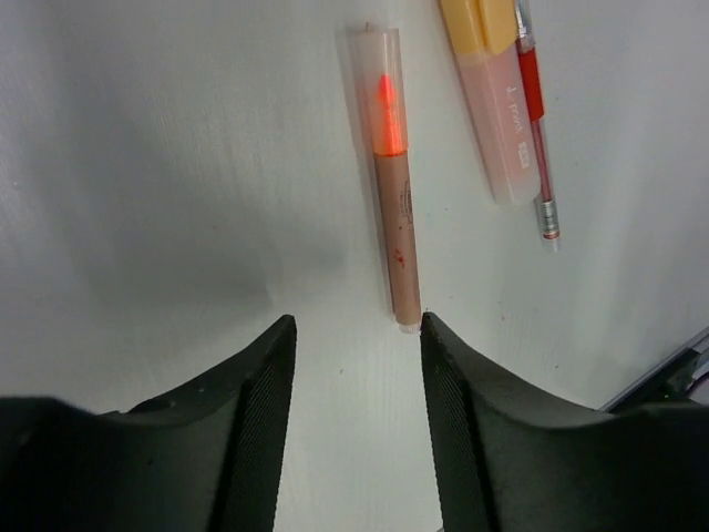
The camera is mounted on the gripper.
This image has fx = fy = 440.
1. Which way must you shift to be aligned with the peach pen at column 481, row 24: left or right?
right
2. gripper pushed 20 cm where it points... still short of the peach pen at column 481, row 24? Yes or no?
no
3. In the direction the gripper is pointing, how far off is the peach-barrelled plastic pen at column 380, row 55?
7 cm
